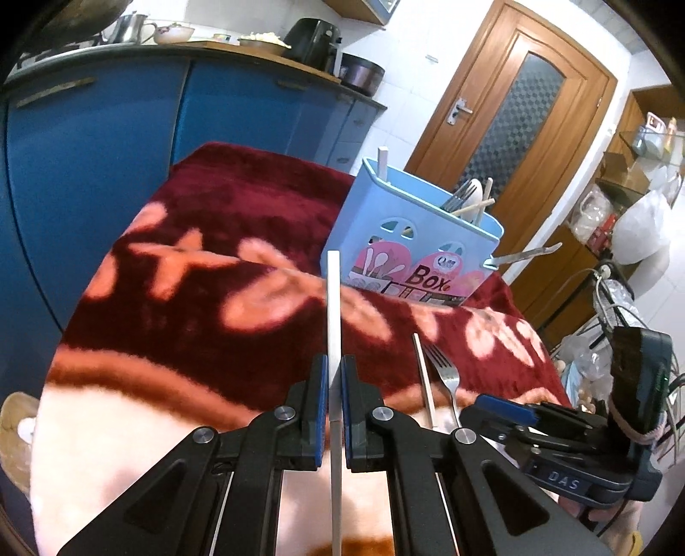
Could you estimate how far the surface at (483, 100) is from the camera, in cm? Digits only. 97.7
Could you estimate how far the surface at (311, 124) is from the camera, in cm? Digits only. 85.0
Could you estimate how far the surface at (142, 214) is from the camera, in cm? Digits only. 20.8
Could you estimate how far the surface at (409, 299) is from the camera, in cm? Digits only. 27.6
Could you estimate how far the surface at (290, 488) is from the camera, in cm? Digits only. 11.1
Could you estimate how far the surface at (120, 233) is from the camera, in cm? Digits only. 43.1
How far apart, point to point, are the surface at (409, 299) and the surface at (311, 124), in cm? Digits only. 87.8
